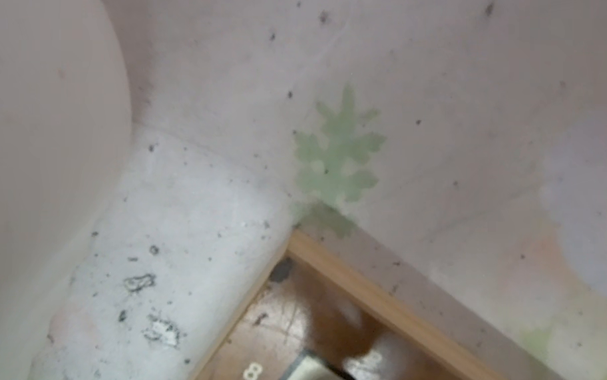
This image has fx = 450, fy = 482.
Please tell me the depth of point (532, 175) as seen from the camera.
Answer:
4.1 in
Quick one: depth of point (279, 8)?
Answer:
3.9 in
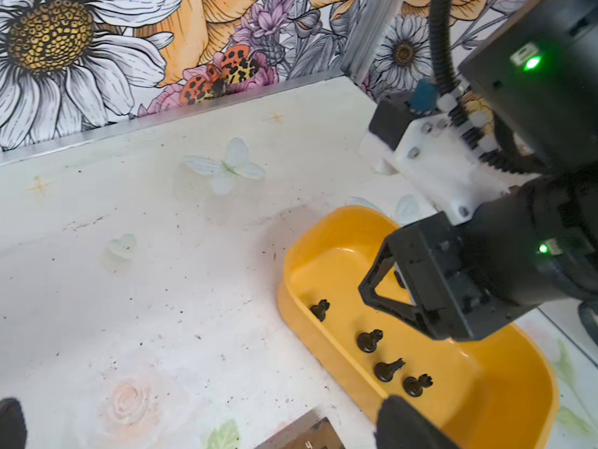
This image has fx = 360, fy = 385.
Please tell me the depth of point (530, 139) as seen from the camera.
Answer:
7.2 in
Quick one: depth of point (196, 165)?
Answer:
19.4 in
